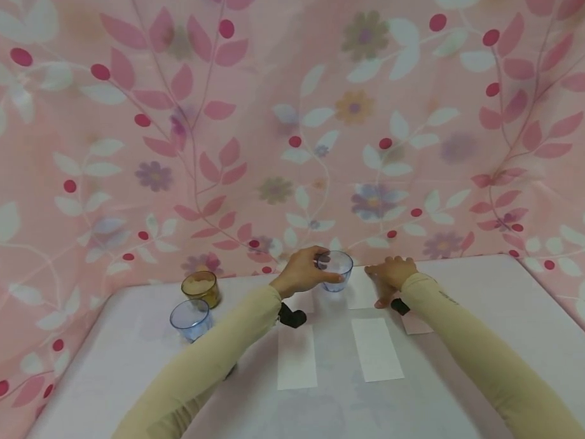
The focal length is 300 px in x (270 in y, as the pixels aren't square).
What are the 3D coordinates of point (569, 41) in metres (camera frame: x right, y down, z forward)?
(0.428, -0.305, 0.437)

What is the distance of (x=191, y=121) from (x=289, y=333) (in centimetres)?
47.8

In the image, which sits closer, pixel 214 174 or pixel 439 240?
pixel 214 174

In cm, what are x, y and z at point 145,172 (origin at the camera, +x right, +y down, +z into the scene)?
(-28.1, -9.9, 59.0)

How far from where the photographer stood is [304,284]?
1.612ft

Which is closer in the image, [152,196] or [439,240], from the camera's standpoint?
[152,196]

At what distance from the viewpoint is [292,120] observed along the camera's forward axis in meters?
0.522

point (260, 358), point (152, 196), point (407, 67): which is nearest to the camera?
point (407, 67)

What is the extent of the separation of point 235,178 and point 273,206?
11.6 centimetres

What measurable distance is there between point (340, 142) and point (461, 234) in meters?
0.392

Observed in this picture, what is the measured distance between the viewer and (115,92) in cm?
48.5

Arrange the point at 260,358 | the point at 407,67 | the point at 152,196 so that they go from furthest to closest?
the point at 152,196 → the point at 260,358 → the point at 407,67

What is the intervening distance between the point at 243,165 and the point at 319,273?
0.836 ft

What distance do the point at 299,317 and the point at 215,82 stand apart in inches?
17.15

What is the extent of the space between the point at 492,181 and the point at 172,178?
655 mm

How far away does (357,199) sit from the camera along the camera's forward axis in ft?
2.059

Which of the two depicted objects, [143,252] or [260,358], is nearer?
[260,358]

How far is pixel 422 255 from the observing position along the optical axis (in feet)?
2.357

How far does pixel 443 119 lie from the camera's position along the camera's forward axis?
1.742 ft

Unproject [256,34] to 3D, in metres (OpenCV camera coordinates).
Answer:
(-0.050, -0.287, 0.423)

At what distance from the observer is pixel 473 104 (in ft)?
1.679

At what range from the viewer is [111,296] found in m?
0.722

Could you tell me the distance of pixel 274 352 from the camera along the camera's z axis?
572 millimetres
